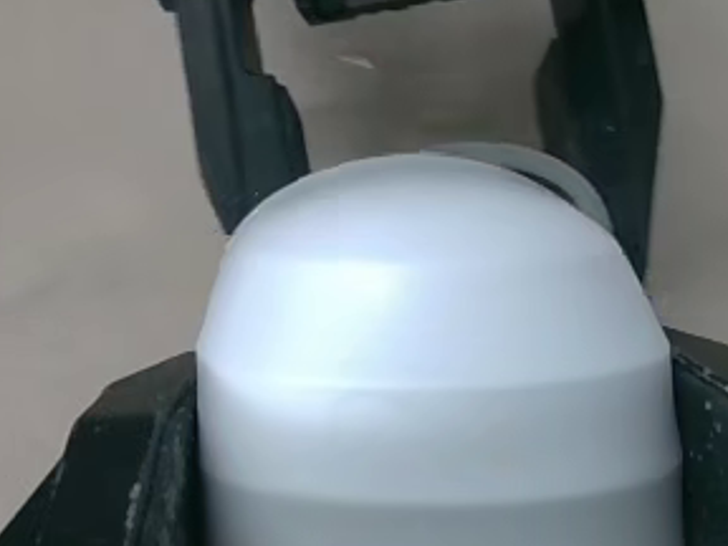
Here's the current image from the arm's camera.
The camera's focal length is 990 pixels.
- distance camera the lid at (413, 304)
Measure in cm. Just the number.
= 7.7
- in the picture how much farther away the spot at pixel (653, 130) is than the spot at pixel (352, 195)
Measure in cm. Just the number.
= 6.1
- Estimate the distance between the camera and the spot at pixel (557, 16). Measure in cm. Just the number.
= 15.5
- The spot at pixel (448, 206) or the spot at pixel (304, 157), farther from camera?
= spot at pixel (304, 157)
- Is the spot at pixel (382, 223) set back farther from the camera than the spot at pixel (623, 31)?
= No
